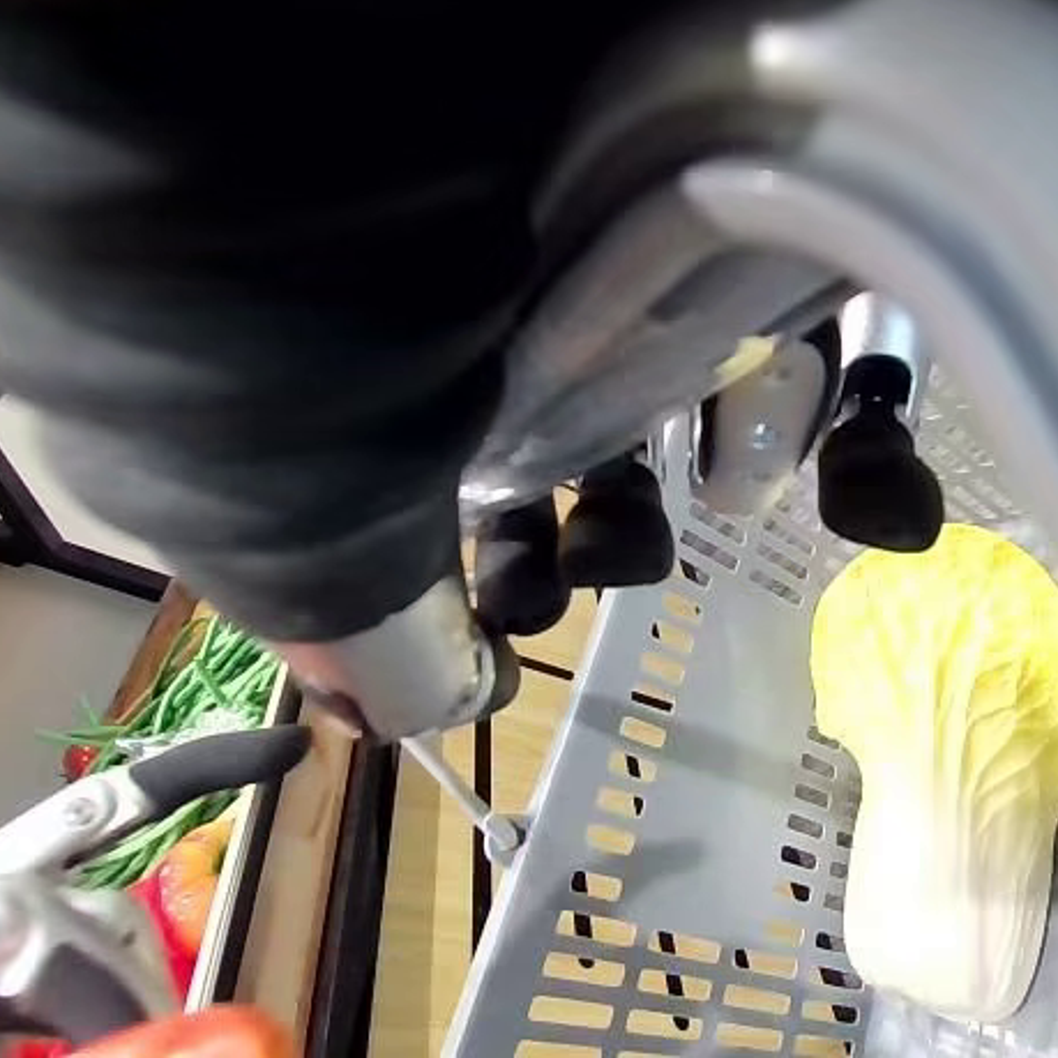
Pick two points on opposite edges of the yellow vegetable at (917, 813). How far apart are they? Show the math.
Real size ≈ 16.7 cm
Opposite edges: (862, 976), (1011, 542)
Size in the image = √((1011 − 862)² + (976 − 542)²) = 459 px
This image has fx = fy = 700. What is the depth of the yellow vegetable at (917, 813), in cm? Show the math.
Depth = focal length × real size ÷ size in the image = 700 × 16.7 ÷ 459 = 25.5 cm
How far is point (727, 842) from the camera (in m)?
0.272
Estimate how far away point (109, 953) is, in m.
0.164
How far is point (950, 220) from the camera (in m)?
0.053
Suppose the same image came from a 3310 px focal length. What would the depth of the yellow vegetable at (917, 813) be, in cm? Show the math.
Depth = focal length × real size ÷ size in the image = 3310 × 16.7 ÷ 459 = 120.4 cm
